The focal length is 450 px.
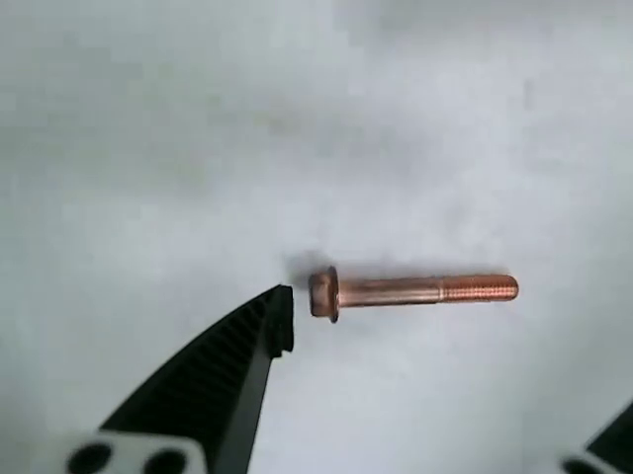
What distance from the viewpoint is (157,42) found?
5.00 inches

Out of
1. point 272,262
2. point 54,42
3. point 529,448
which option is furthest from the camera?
point 529,448

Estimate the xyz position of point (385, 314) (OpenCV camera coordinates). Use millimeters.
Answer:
(29, 32, 171)

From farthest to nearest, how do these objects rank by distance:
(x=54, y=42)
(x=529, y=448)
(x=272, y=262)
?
(x=529, y=448)
(x=272, y=262)
(x=54, y=42)

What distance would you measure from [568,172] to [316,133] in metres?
0.080

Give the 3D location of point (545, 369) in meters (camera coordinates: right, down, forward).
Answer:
(0.096, 0.056, 0.183)

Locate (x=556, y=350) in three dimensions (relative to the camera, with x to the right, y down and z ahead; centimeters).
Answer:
(9.7, 4.7, 17.8)

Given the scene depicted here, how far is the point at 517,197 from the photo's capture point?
5.77 inches

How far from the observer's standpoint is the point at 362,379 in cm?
18.7

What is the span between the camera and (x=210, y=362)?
0.100 m

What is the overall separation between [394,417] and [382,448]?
0.022m

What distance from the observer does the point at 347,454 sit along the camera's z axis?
21.1cm

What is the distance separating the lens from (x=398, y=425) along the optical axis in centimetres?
20.0

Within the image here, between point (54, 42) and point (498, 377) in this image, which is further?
point (498, 377)

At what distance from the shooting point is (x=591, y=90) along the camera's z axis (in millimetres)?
130

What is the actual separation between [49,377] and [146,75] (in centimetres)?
13.8

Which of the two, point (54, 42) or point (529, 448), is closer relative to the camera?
point (54, 42)

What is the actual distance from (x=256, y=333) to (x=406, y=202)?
6.8cm

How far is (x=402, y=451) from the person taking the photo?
0.209 m

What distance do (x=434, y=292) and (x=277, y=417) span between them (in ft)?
0.306

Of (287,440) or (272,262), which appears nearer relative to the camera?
(272,262)

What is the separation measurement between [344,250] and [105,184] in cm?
8.3

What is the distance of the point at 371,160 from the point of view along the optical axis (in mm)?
142
